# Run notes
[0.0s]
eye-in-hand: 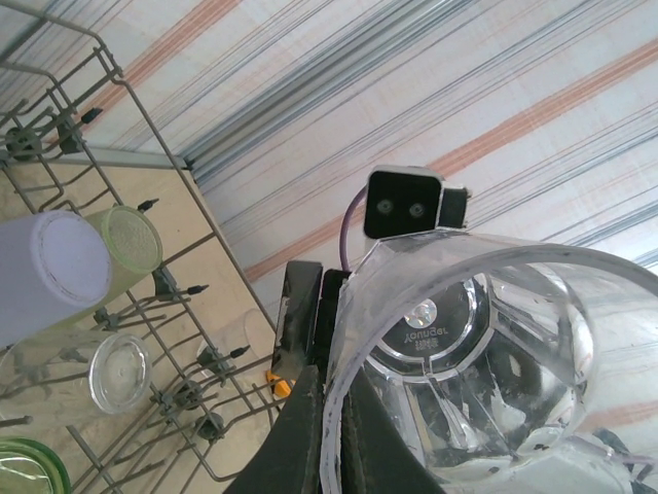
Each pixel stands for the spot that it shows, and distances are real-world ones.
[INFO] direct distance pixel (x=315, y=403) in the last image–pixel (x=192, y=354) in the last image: 501 millimeters
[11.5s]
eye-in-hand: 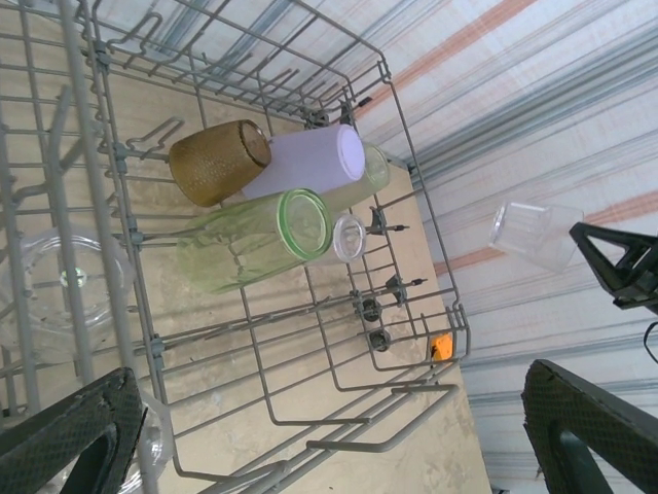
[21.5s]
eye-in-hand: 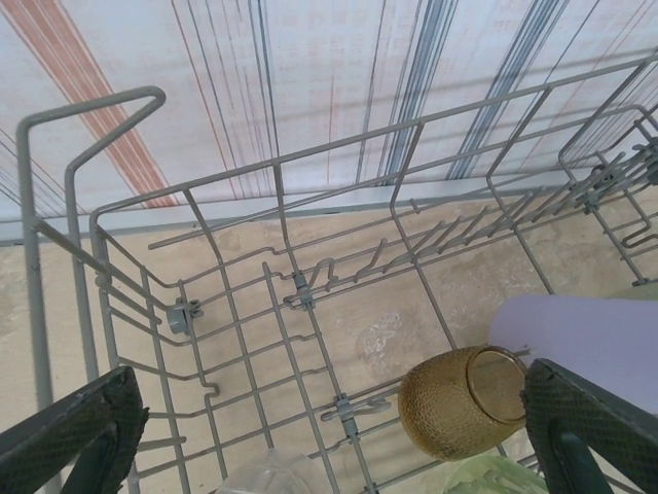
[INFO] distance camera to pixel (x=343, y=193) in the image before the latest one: 497 millimeters
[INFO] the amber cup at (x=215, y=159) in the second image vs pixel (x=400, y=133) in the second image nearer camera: the amber cup at (x=215, y=159) in the second image
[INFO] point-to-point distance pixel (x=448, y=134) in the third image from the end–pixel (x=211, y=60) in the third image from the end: 409 millimeters
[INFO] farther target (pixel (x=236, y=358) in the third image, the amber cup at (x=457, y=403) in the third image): pixel (x=236, y=358) in the third image
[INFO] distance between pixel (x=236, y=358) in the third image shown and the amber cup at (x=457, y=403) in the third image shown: 205 millimeters
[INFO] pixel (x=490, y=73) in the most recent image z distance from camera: 343 millimeters
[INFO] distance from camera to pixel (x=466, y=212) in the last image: 439 millimeters
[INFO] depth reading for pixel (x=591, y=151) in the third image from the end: 652 millimeters
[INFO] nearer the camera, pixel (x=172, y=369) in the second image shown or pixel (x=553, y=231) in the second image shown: pixel (x=172, y=369) in the second image shown
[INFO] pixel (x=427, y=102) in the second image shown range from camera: 765 millimeters
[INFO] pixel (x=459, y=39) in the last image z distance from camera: 309 millimeters
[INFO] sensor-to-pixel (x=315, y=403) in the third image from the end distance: 73 millimeters
